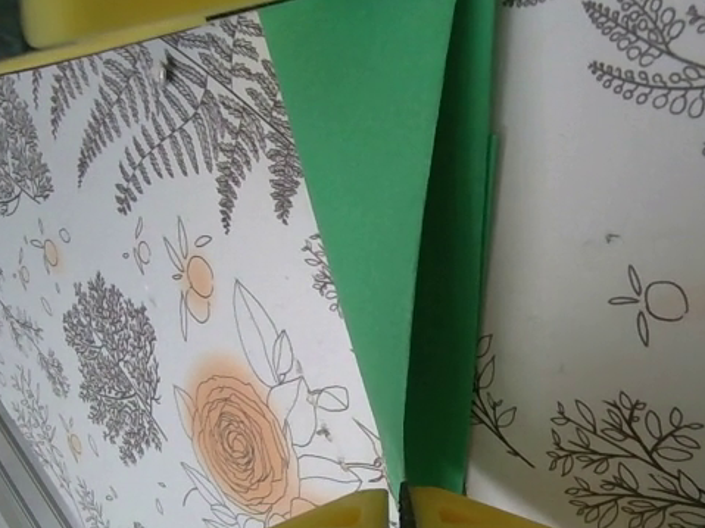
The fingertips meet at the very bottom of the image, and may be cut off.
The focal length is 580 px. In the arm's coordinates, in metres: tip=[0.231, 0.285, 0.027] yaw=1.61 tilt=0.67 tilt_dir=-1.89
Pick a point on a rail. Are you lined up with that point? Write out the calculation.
Rail: pixel (5, 484)
Spot straight below the gripper: (443, 475)
Error right in the image ~ -0.244 m
Error up in the image ~ -0.088 m
Image right, in the arm's axes = (cos(yaw), sin(yaw)) = (cos(1.61), sin(1.61)) = (-0.039, 0.999)
Image up, in the arm's axes = (-sin(yaw), cos(yaw)) = (-0.999, -0.039)
Move = error right * image right + error up * image up = -0.244 * (-0.039, 0.999) + (-0.088) * (-0.999, -0.039) = (0.097, -0.240) m
New position = tip + move = (0.231, 0.285) + (0.097, -0.240) = (0.328, 0.045) m
Distance to move = sqrt(0.097**2 + (-0.240)**2) = 0.259 m
Lined up (within 0.02 m)? 0.259 >= 0.02, so no
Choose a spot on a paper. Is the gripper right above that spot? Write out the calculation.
Paper: pixel (373, 162)
Spot straight below the gripper: (443, 475)
Error right in the image ~ -0.012 m
Error up in the image ~ 0.056 m
Image right, in the arm's axes = (cos(yaw), sin(yaw)) = (cos(1.61), sin(1.61)) = (-0.039, 0.999)
Image up, in the arm's axes = (-sin(yaw), cos(yaw)) = (-0.999, -0.039)
Move = error right * image right + error up * image up = -0.012 * (-0.039, 0.999) + 0.056 * (-0.999, -0.039) = (-0.055, -0.014) m
New position = tip + move = (0.231, 0.285) + (-0.055, -0.014) = (0.176, 0.271) m
Distance to move = sqrt((-0.055)**2 + (-0.014)**2) = 0.057 m
Lined up (within 0.02 m)? 0.057 >= 0.02, so no
